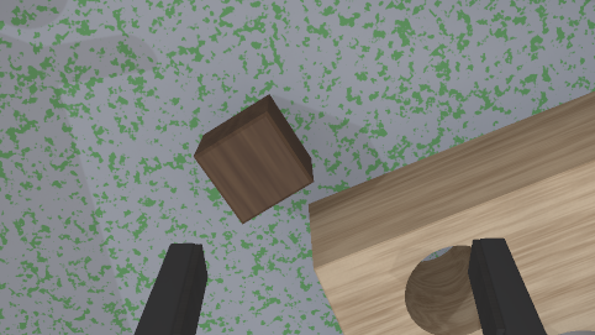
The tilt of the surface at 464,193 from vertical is 0°.
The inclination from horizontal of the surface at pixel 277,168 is 0°.
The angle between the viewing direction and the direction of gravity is 18°.
